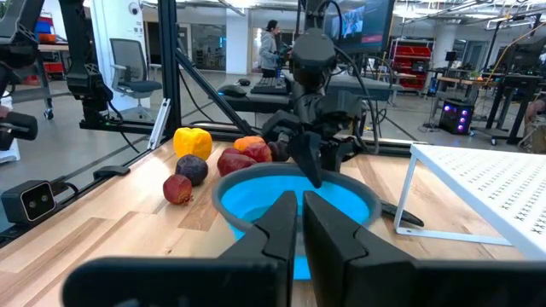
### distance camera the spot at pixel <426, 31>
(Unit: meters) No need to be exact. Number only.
4.48

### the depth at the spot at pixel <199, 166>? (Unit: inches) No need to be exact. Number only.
20

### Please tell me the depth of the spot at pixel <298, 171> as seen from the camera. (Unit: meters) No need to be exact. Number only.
0.42

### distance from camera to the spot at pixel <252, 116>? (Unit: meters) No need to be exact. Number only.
1.16

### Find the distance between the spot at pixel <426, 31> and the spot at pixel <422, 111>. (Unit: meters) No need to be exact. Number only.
1.27

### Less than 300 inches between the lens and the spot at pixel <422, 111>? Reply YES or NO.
YES.

